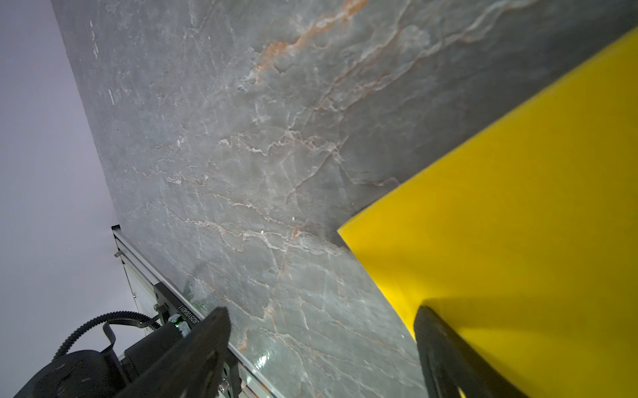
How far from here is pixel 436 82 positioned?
0.238 feet

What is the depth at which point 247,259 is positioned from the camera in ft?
0.57

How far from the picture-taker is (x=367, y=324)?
117mm

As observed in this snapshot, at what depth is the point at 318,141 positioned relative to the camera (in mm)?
106

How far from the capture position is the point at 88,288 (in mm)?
465

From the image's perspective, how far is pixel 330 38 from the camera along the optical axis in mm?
90

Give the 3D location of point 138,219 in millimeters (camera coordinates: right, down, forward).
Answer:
(-276, 39, 335)

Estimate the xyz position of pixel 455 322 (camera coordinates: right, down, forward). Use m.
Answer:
(0.051, 0.047, 0.086)

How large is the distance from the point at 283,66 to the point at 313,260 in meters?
0.10

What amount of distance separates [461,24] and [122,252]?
631mm

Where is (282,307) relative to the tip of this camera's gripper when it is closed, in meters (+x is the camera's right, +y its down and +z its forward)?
(-0.027, 0.028, 0.066)

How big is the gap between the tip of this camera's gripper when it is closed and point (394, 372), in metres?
0.06

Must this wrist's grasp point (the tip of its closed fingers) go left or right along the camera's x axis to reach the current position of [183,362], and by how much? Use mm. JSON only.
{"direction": "left", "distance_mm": 39}

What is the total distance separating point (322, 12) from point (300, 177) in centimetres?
6.7

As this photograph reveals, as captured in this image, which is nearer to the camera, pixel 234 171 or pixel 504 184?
pixel 504 184

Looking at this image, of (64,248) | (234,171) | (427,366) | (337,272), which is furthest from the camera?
(64,248)

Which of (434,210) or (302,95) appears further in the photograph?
(302,95)

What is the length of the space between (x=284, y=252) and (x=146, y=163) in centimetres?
21.8

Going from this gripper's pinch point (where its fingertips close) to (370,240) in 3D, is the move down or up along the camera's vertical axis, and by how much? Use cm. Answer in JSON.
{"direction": "up", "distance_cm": 3.0}

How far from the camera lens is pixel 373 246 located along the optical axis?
100 millimetres

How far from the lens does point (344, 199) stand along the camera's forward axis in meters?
0.10

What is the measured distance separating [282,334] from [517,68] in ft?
0.63

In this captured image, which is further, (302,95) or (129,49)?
(129,49)

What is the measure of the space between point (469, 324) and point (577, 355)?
2.7 centimetres

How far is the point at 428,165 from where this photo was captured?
80 mm

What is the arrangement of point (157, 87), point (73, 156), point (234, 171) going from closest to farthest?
point (234, 171)
point (157, 87)
point (73, 156)

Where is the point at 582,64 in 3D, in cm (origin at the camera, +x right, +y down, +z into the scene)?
(6.3, -2.9, 5.4)
